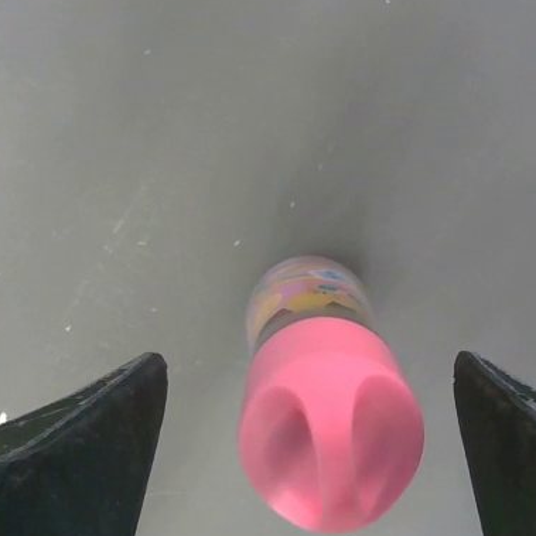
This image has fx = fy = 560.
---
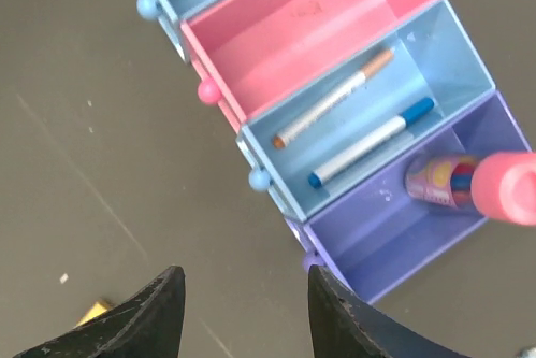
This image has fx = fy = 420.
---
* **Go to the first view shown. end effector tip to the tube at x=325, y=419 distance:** 3.7 cm
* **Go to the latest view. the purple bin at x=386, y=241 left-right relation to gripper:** right
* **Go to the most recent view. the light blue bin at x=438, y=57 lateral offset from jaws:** right 14.6 cm
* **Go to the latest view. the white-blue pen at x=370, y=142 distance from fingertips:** 23.5 cm
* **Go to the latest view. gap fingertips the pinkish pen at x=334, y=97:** 23.5 cm
